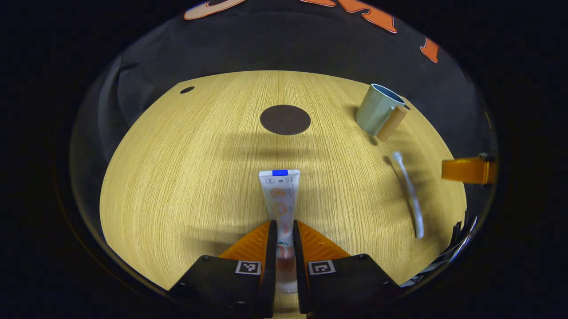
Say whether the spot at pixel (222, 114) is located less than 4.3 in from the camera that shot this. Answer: no
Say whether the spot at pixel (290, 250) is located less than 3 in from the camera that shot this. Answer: no
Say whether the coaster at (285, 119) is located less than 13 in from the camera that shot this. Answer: yes
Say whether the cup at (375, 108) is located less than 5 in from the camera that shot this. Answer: no
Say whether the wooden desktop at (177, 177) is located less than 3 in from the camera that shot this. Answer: no
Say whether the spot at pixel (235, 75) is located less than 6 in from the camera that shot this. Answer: no
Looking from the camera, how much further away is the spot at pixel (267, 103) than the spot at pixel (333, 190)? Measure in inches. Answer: 4 in
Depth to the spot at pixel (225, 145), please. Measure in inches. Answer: 8 in
